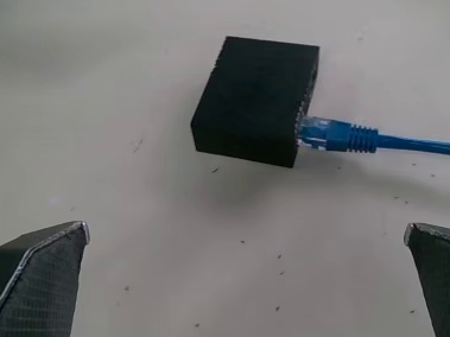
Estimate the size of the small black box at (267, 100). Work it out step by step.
True size ≈ 4.3 cm
Edges: (205, 89), (307, 107)
Apparent size = √((307 − 205)² + (107 − 89)²) = 104 px
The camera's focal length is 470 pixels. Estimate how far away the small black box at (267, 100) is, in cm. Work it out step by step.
Distance from the camera = focal length × true size / apparent size = 470 × 4.3 / 104 = 19.4 cm
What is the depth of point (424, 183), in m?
0.180
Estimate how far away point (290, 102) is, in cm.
18.8
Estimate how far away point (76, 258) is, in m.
0.097
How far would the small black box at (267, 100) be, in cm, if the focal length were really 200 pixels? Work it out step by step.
Distance from the camera = focal length × true size / apparent size = 200 × 4.3 / 104 = 8.3 cm
